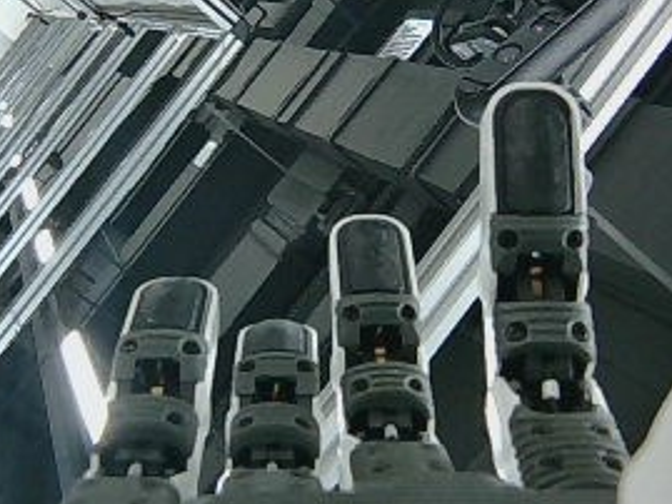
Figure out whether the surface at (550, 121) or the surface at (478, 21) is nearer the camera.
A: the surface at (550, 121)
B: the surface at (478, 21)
A: the surface at (550, 121)
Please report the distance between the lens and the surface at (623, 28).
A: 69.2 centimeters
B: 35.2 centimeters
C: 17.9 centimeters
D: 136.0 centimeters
A: 69.2 centimeters
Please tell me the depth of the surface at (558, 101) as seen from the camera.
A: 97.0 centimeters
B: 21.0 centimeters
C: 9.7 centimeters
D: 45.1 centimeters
B: 21.0 centimeters
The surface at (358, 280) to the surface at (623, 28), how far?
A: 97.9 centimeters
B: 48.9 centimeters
B: 48.9 centimeters
